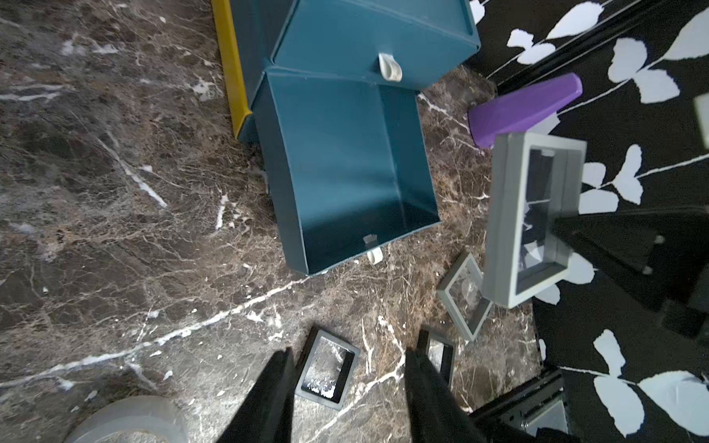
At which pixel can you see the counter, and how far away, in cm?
[106, 227], 25.5 cm

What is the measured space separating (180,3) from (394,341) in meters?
0.52

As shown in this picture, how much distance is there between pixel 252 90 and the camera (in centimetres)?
24.3

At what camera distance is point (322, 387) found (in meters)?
0.34

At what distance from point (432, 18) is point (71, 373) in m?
0.41

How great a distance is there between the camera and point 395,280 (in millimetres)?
436

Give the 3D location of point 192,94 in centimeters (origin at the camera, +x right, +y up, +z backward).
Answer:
(-19.3, 14.2, -31.4)

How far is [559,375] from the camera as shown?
661 millimetres

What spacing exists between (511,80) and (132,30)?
2.840 ft

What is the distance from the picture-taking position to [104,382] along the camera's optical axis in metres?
0.24

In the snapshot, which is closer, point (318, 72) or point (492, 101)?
point (318, 72)

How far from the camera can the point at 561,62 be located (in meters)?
0.67

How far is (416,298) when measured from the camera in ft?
1.49

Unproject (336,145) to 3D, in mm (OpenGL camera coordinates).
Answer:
(-22, 86, -317)

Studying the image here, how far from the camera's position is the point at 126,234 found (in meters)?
0.26

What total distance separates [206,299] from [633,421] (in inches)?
33.36

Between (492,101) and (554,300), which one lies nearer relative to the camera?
(492,101)

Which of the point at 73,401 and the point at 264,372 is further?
the point at 73,401
